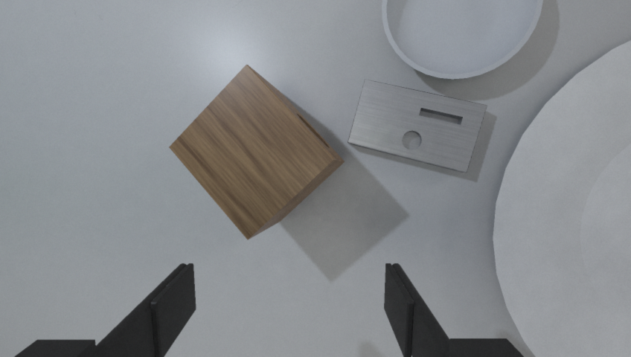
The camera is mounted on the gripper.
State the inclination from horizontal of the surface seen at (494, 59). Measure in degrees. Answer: 56°
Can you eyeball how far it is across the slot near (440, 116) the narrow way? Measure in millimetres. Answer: 5 mm
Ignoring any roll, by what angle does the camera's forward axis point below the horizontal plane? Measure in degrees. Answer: 79°
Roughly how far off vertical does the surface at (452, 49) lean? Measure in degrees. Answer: 88°
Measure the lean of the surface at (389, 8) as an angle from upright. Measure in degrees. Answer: 32°
